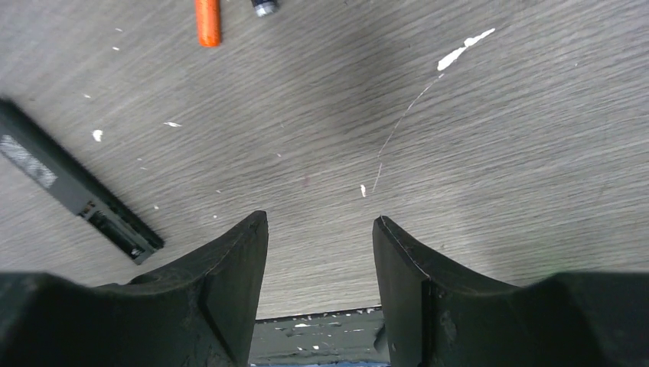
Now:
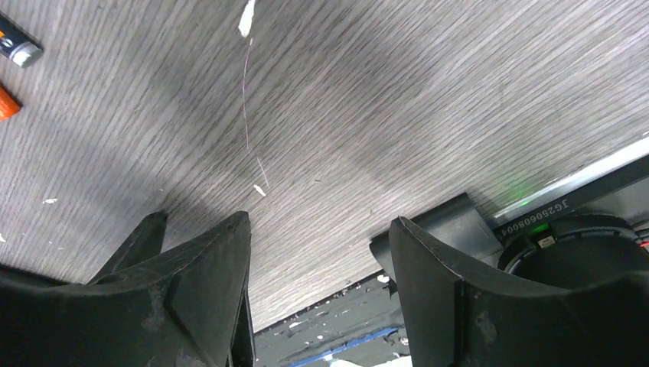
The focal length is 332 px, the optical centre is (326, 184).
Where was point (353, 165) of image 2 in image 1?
[454, 201]
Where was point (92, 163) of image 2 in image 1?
[238, 109]
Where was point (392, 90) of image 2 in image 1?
[522, 156]
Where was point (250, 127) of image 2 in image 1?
[393, 137]
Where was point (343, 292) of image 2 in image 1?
[368, 310]
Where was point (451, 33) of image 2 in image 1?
[589, 133]
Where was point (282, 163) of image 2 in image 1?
[398, 176]
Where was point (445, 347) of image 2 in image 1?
on the gripper
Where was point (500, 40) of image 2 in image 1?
[622, 154]
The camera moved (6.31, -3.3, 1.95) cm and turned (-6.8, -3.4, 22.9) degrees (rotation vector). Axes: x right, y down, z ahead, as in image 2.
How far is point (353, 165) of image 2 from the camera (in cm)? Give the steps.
In image 1: (454, 201)
Lens distortion: small
Corrected for the turn = (454, 201) rotated by (6.8, 3.4, -22.9) degrees = (467, 105)
Disparity in x = 467 − 353 = 114 px
Pixels from centre = 467 − 326 = 141 px
Depth = (focal length × move right − pixels from centre × move ahead) ÷ disparity = (332 × 6.31 − 141 × 1.95) ÷ 114 = (2094.92 − 274.95) ÷ 114 = 1819.97 ÷ 114 = 16.0 cm
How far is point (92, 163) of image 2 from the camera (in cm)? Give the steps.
In image 1: (238, 109)
Lens distortion: small
Corrected for the turn = (238, 109) rotated by (6.8, 3.4, -22.9) degrees = (226, 106)
Disparity in x = 226 − 92 = 134 px
Pixels from centre = 226 − 326 = -100 px
Depth = (focal length × move right − pixels from centre × move ahead) ÷ disparity = (332 × 6.31 − (-100) × 1.95) ÷ 134 = (2094.92 − (-195)) ÷ 134 = 2289.92 ÷ 134 = 17.1 cm
